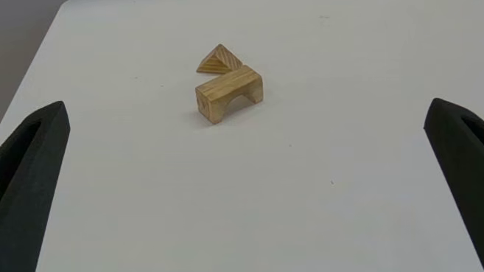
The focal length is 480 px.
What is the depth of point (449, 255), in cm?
32.4
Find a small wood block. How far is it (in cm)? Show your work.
Location: (236, 83)
Endpoints: (198, 109), (261, 78)
Apparent size = sqrt((261 - 198)^2 + (109 - 78)^2) = 70 px
Actual size ≈ 6.7 cm
Distance from the camera = focal length * actual size / apparent size = 480 * 6.7 / 70 = 45.9 cm
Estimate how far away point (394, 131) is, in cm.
42.4
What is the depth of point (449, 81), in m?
0.47
